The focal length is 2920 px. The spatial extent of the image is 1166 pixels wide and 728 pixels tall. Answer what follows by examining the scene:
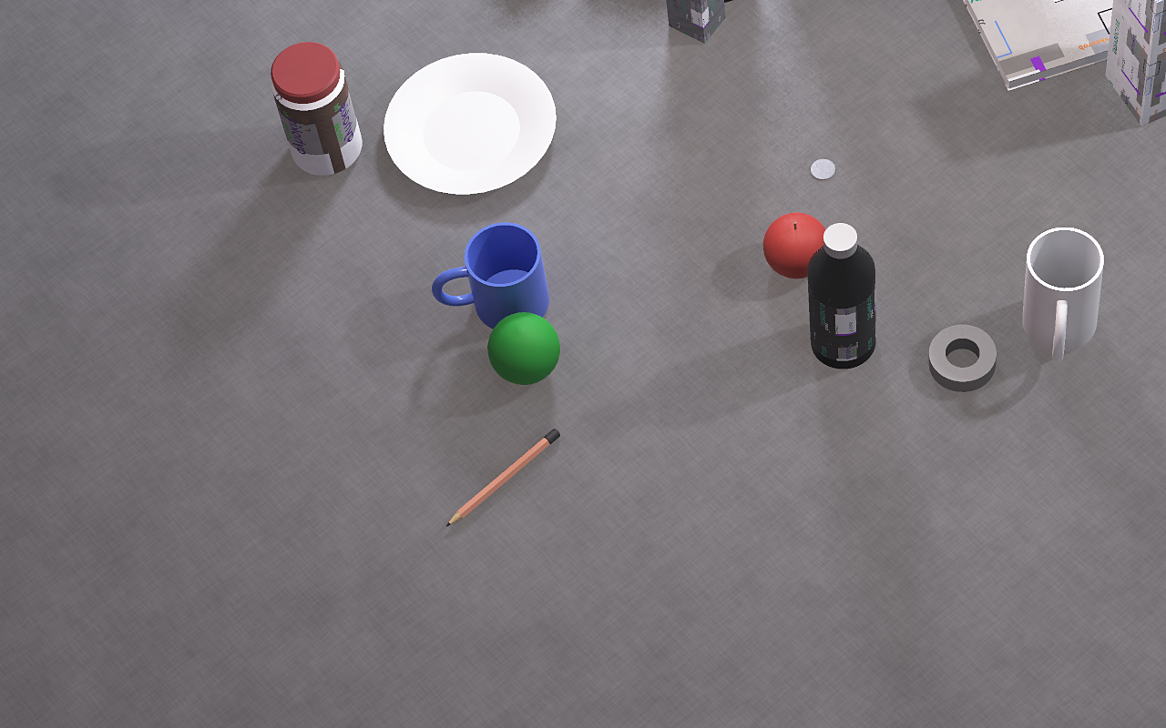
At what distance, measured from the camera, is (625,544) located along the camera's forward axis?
2.672 m

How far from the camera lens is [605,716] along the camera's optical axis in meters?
2.585

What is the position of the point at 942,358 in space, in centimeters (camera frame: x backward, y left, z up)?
(-272.1, -33.4, 0.6)

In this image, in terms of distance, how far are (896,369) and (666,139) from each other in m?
0.350

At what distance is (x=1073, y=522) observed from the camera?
104.02 inches

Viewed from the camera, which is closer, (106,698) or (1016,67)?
(106,698)

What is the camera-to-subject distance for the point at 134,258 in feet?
9.467

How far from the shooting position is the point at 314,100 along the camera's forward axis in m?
2.810

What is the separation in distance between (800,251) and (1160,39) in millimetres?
391

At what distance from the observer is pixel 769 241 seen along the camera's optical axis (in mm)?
2772

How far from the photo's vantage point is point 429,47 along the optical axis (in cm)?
298.8

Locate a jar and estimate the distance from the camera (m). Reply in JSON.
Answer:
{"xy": [315, 108], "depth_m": 2.816}

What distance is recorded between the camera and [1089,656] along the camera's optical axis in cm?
257.3

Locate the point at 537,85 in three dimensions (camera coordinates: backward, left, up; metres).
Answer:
(-2.930, 0.045, 0.279)

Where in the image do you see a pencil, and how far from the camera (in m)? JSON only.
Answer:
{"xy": [505, 476], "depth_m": 2.710}

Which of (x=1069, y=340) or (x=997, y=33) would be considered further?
(x=997, y=33)

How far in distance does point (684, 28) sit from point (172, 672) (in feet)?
2.755

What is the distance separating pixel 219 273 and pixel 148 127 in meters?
0.200
